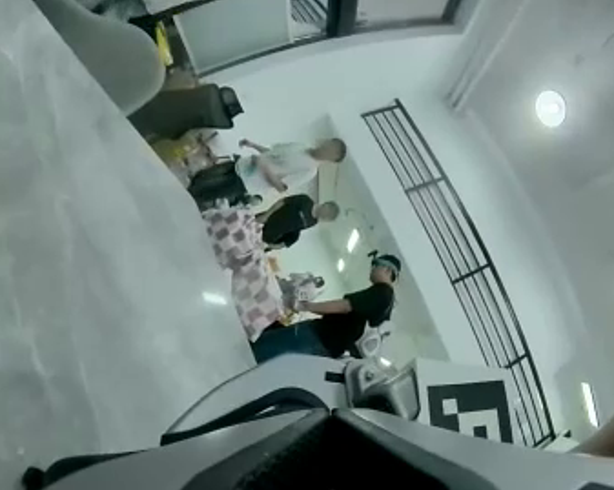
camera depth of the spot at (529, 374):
2.91m
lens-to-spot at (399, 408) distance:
0.12m
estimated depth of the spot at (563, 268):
3.24m
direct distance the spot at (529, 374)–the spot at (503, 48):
4.73m
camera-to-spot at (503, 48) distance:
3.05m
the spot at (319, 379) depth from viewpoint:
0.15m
